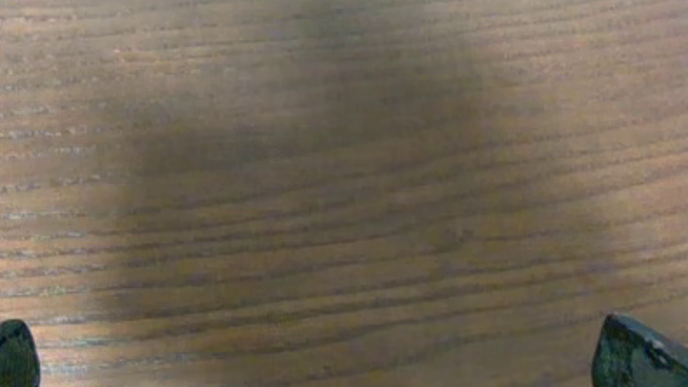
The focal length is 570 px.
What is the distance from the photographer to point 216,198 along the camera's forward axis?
175mm

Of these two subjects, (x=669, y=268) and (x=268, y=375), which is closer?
(x=268, y=375)

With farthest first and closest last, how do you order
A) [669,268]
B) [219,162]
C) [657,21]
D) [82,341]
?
[657,21], [669,268], [219,162], [82,341]

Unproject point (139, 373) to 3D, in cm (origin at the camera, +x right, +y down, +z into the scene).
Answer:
(-5.8, 5.1, 15.9)

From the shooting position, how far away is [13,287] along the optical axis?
157 mm

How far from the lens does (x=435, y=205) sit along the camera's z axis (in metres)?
0.189

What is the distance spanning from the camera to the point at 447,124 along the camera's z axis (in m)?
0.198

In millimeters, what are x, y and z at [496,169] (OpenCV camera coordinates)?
(52, -9, 197)

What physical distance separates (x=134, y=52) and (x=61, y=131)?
0.035 metres

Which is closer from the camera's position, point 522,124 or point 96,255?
point 96,255

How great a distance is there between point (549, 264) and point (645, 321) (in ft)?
0.119

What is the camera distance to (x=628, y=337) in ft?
0.299

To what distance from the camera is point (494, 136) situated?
0.200m

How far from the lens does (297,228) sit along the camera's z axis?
0.178 metres

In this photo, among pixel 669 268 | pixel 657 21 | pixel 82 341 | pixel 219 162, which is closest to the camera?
pixel 82 341

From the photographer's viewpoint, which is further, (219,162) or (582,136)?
(582,136)

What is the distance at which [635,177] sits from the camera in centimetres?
20.8

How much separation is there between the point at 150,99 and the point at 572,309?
6.03 inches

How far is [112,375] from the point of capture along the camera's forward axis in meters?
0.157

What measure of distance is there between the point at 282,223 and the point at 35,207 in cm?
7.5

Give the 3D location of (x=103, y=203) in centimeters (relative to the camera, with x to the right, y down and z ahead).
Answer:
(-7.3, 0.3, 16.7)

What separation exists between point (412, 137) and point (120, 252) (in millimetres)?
101

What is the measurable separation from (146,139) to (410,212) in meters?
0.088
